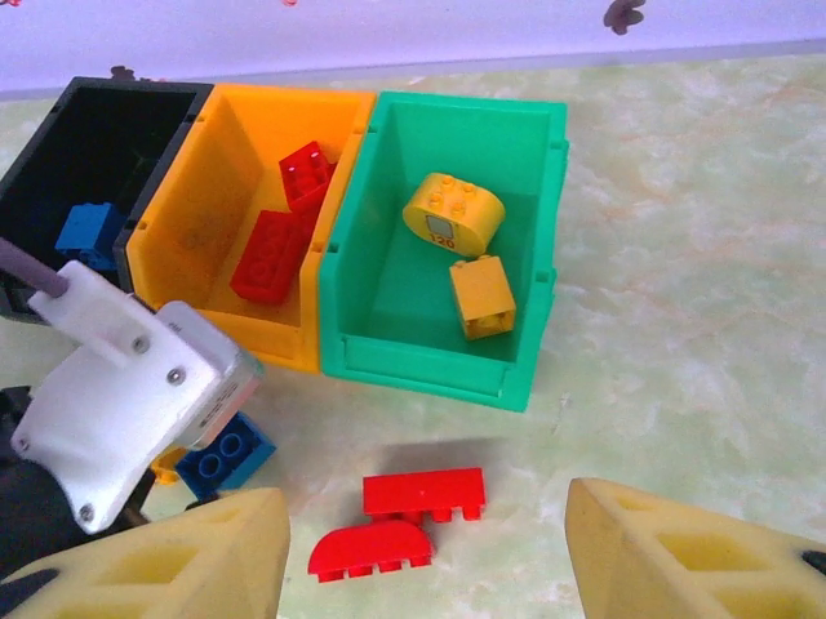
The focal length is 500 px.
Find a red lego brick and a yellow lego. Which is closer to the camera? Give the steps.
Red lego brick: pixel (411, 495), depth ≈ 26.1 cm
Yellow lego: pixel (457, 216), depth ≈ 32.2 cm
Comparison: 26.1 < 32.2
Closer to the camera: red lego brick
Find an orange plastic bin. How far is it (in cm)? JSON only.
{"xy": [190, 237], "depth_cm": 33.3}
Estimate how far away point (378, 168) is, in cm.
31.2
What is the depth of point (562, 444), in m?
0.293
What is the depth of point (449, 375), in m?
0.280
